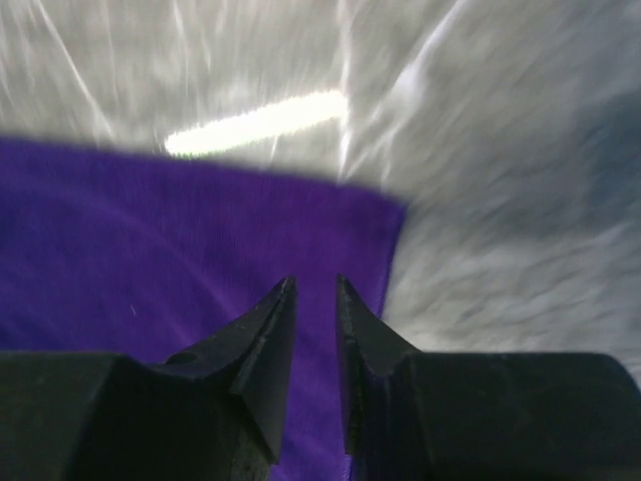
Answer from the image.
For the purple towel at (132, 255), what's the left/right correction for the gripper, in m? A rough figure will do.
0.10 meters left, approximately.
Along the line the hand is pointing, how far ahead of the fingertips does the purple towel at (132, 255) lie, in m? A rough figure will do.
That'd be 0.05 meters.
